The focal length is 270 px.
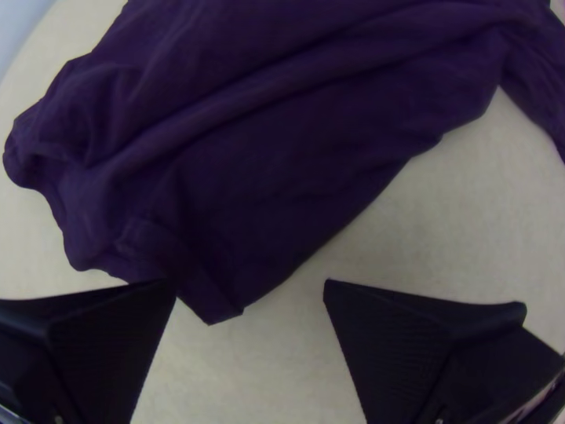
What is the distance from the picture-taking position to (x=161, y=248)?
121 mm

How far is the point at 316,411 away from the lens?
5.49 inches

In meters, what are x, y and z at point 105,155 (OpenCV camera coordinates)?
(-0.100, -0.034, 0.129)

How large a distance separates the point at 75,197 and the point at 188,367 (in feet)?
0.45

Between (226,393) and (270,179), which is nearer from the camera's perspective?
(270,179)

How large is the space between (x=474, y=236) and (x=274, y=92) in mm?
141

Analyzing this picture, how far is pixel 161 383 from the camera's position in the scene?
0.15 metres

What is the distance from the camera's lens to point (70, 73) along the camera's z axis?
0.12 m

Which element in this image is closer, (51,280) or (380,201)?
(380,201)

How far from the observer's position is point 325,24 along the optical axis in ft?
0.38

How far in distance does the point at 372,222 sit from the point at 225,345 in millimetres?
112

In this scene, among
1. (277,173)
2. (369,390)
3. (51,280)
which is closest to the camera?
(369,390)

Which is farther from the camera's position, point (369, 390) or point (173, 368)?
point (173, 368)

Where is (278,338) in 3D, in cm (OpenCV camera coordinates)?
(-0.1, 7.3, 14.5)

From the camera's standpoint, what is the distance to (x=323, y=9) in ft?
0.37

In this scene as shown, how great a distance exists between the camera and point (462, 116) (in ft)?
0.41

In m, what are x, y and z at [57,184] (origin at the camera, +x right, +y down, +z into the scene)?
(-0.169, -0.023, 0.153)

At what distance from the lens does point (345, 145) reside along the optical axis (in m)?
0.13

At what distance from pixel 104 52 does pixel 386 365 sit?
0.22 metres

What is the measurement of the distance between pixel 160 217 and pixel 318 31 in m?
0.12

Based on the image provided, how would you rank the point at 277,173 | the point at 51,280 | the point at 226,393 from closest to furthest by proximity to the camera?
the point at 277,173, the point at 226,393, the point at 51,280

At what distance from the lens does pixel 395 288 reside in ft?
0.46
